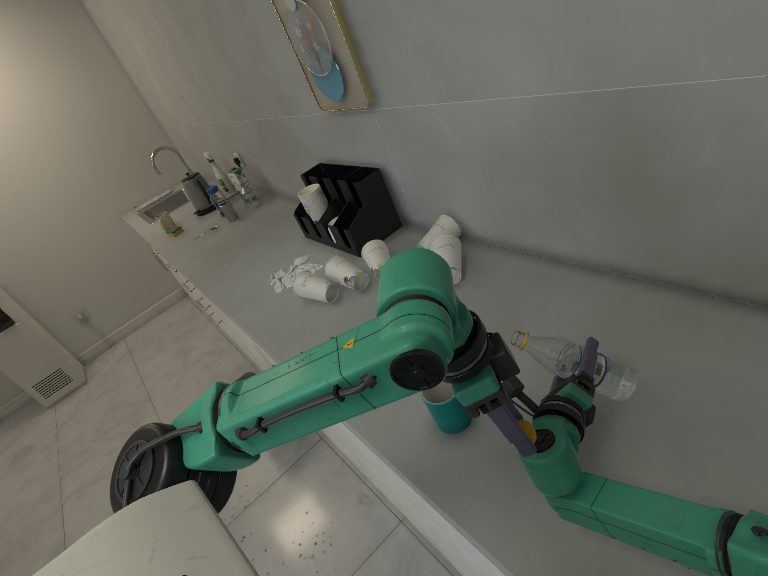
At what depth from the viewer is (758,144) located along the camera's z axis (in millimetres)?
678

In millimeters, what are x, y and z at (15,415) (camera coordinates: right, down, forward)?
(-2818, 975, 3438)

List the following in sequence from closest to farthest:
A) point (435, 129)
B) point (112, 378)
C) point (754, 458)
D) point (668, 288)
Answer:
point (754, 458) < point (668, 288) < point (435, 129) < point (112, 378)

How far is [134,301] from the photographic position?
3.791 meters

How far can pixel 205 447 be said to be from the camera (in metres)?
0.396

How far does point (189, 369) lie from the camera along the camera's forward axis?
119.56 inches

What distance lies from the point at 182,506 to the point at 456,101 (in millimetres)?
1059

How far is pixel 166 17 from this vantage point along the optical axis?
6.966 feet

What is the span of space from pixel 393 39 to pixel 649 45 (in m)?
0.610

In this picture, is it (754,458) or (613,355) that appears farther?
(613,355)

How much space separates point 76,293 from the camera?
3.528m

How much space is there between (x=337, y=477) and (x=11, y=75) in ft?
11.027

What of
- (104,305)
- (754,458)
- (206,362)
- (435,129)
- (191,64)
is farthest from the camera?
(104,305)

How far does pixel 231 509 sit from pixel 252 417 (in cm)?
191.9

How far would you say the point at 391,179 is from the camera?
4.959ft

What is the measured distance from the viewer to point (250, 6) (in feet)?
4.955

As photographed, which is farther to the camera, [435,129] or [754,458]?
[435,129]

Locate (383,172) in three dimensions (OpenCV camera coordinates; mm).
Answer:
(-2, -391, 1522)

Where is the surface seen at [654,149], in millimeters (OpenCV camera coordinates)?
(480, -246, 798)

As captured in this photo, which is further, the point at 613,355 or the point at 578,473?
the point at 613,355

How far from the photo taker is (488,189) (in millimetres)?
1185

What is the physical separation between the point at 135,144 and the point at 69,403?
6.581 feet

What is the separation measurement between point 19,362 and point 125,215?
4.163ft
